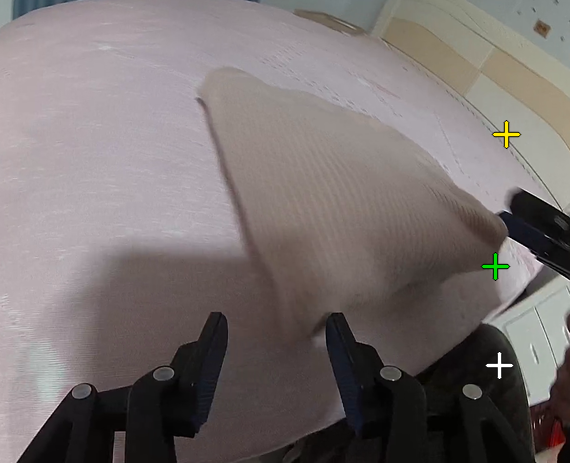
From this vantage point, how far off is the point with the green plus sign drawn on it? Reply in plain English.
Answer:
The camera is 31cm from the point with the green plus sign drawn on it.
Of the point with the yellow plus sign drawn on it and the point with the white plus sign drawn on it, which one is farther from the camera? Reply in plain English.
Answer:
The point with the yellow plus sign drawn on it is more distant.
